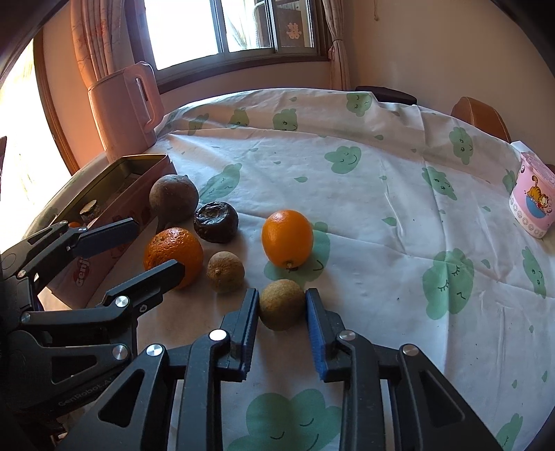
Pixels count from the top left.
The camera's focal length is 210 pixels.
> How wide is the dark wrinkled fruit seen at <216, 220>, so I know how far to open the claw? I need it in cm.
Around 3.6 cm
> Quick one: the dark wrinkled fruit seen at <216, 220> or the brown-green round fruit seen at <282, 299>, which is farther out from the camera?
The dark wrinkled fruit
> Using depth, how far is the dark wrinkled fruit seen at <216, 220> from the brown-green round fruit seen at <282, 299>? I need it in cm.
Around 8.6 cm
